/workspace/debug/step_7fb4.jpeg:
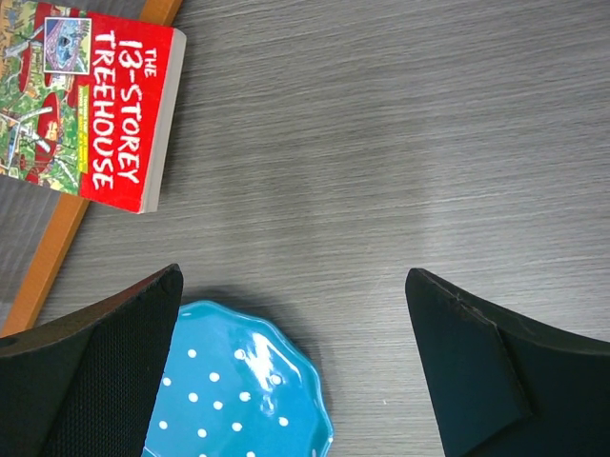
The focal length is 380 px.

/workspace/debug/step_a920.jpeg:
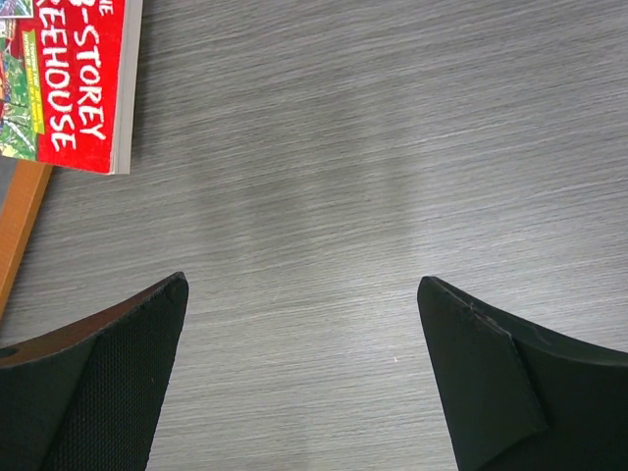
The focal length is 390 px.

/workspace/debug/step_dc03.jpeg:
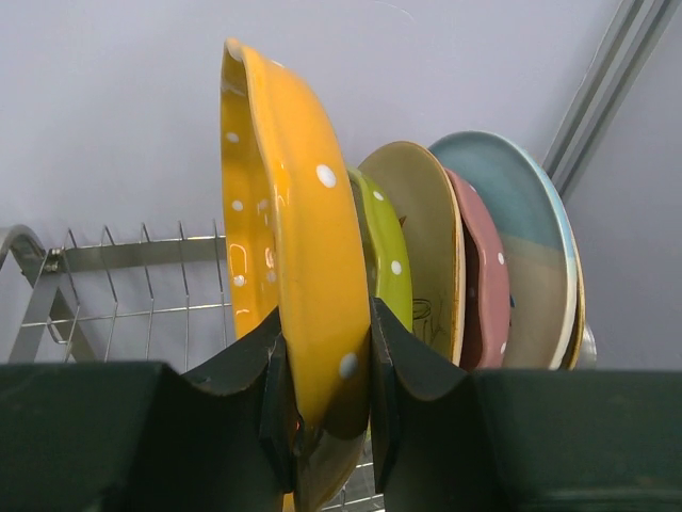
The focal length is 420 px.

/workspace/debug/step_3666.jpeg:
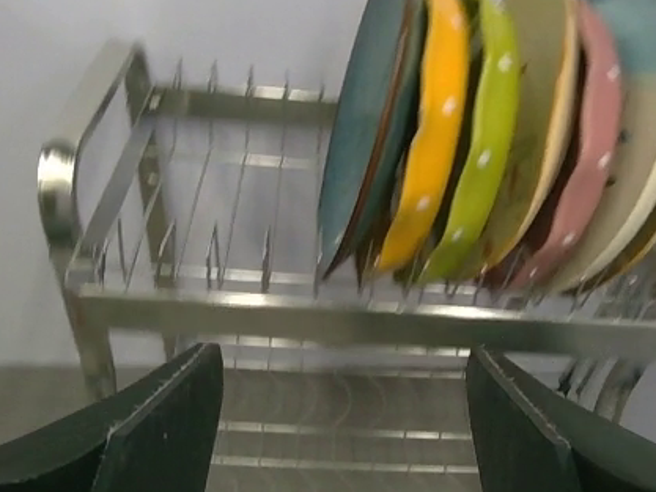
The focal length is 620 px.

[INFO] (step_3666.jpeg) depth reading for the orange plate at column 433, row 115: 0.31 meters.
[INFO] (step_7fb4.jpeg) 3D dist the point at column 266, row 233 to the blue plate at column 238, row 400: 0.14 meters.
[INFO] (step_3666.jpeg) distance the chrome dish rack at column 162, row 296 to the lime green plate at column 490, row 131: 0.20 meters.
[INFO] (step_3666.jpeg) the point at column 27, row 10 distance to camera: 0.48 meters.
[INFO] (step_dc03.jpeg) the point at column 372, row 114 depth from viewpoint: 0.36 meters.
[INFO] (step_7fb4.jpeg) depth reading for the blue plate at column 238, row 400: 0.31 meters.
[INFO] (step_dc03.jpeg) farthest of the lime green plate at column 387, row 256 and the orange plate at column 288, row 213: The lime green plate.
